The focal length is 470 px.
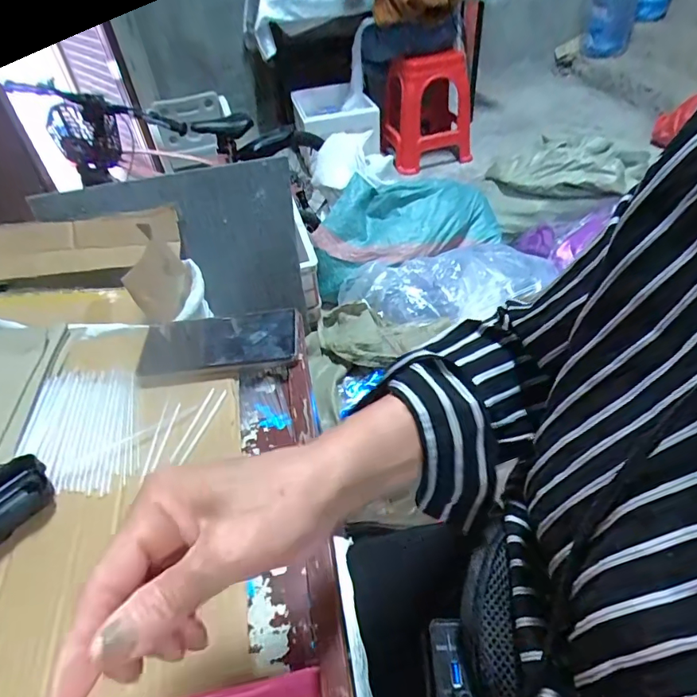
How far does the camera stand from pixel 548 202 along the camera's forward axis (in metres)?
1.686

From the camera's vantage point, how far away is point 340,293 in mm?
1545

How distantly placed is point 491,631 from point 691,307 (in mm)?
229

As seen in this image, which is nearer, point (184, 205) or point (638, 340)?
point (638, 340)

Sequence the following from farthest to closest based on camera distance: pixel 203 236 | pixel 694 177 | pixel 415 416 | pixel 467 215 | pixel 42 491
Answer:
pixel 467 215
pixel 203 236
pixel 42 491
pixel 415 416
pixel 694 177

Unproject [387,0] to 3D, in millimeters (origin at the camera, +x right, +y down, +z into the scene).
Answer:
(164, -1447, 1968)

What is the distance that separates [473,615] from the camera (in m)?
0.312

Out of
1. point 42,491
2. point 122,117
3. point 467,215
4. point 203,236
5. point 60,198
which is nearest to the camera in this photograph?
point 42,491

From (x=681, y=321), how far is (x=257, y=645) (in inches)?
12.64

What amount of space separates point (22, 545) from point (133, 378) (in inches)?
6.66

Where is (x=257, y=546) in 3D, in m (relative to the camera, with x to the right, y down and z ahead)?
(-0.041, 0.088, 0.209)

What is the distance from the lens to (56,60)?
6.748 feet

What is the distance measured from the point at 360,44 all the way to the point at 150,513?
8.464 feet

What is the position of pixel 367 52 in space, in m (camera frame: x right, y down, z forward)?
(0.090, -1.419, 2.265)

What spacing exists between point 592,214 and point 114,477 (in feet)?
5.246

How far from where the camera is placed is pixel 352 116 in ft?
7.826

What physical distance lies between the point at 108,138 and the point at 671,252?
1571 millimetres

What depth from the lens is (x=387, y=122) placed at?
2.456 meters

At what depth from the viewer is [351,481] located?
251mm

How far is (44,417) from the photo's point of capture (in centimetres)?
47.5

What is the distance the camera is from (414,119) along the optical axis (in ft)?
7.441

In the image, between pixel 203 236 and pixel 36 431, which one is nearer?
pixel 36 431

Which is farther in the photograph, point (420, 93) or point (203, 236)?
point (420, 93)
